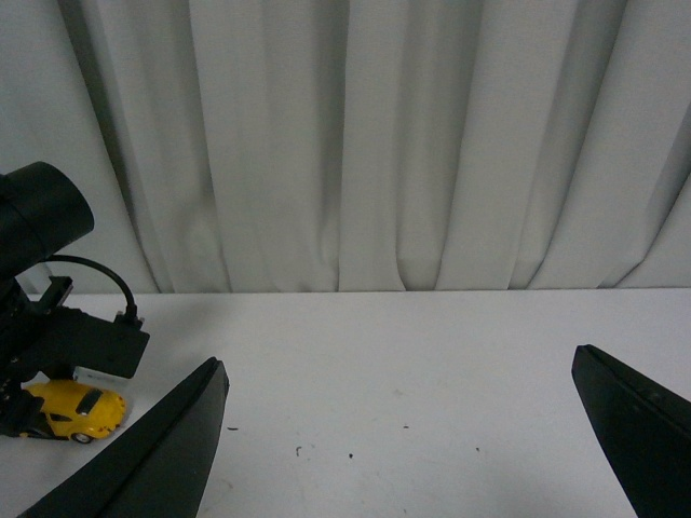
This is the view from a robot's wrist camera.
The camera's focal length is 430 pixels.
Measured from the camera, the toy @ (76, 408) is 34.9 cm away.
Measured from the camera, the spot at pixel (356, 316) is 52.8 cm away.
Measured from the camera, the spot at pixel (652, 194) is 47.1 cm away.
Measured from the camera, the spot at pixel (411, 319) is 52.2 cm away.
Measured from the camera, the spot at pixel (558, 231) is 50.1 cm away.
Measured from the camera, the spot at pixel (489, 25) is 36.1 cm away.
